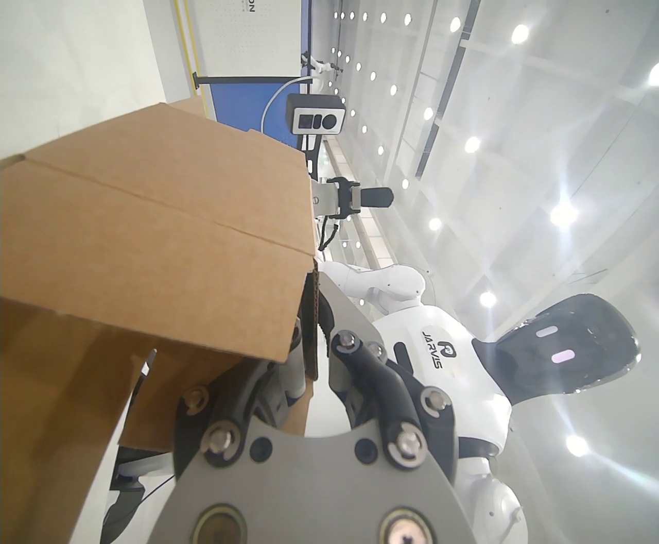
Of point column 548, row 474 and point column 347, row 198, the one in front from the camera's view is point column 347, row 198.
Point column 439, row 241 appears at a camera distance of 5.32 metres.
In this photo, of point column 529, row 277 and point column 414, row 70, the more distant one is point column 414, row 70.
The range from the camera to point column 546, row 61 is 3.11 metres.
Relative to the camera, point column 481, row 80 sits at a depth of 3.98 metres.
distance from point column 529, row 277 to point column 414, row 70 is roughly 4.65 metres
